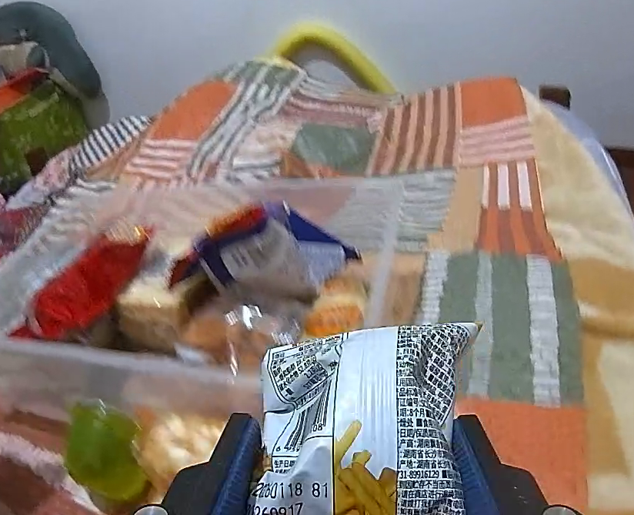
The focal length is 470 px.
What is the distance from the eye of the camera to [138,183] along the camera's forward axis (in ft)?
2.348

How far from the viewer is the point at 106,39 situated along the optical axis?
159.8 centimetres

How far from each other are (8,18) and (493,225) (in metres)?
1.942

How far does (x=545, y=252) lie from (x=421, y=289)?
0.373ft

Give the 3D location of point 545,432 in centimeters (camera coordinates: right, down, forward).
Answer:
(10.9, 8.1, 19.7)

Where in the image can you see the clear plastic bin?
(118, 365)

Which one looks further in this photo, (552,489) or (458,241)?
(458,241)

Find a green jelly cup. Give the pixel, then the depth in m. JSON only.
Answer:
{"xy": [103, 457], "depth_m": 0.189}

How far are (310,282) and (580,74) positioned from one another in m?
1.599

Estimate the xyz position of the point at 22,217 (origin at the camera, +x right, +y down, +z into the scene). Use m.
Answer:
(-0.719, -0.117, 1.003)

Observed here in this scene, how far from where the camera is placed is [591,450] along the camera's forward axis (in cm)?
18.3

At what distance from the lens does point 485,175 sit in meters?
0.541

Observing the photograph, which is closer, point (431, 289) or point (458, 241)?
point (431, 289)

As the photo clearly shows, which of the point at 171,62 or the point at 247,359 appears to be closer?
the point at 247,359

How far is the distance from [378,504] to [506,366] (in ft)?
0.547

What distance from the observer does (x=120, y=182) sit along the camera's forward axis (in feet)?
2.358

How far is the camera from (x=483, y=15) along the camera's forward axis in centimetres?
136.0

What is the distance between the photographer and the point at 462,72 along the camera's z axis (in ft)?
4.933

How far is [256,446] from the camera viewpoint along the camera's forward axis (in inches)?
4.01
